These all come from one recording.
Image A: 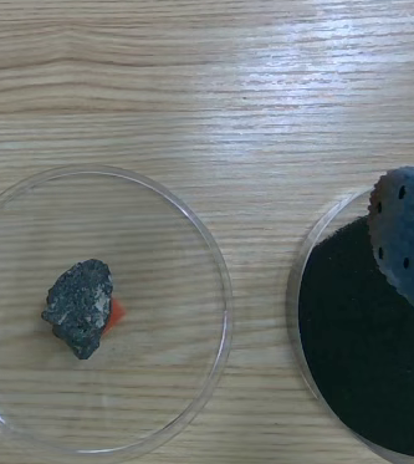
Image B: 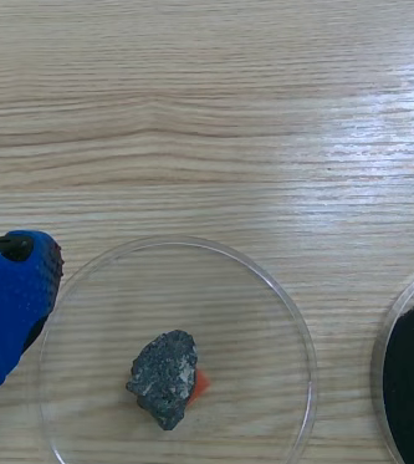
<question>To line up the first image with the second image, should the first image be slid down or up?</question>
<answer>down</answer>
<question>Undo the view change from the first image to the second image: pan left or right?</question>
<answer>right</answer>
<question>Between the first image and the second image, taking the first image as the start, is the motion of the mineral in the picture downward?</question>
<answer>yes</answer>
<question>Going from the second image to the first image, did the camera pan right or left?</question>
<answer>right</answer>
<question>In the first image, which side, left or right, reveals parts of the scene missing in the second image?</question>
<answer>right</answer>
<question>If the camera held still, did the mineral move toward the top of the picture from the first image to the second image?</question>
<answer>no</answer>
